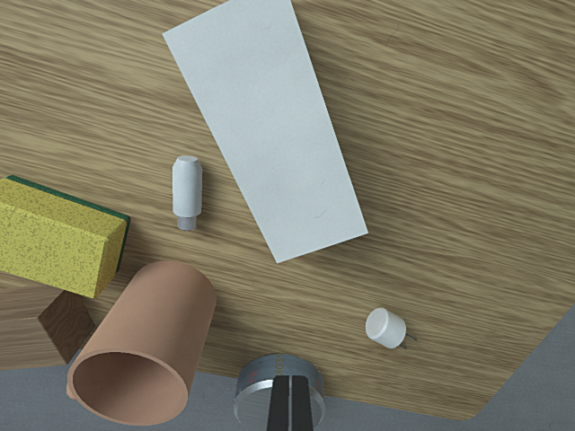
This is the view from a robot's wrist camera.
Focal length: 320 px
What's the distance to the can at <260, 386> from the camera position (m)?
0.279 m
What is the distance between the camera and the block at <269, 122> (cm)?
15.5 cm
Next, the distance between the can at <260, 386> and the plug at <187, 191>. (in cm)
18.1 cm
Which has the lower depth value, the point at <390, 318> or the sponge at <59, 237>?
the sponge at <59, 237>
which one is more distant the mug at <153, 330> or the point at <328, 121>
the mug at <153, 330>
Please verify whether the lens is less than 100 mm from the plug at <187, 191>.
no
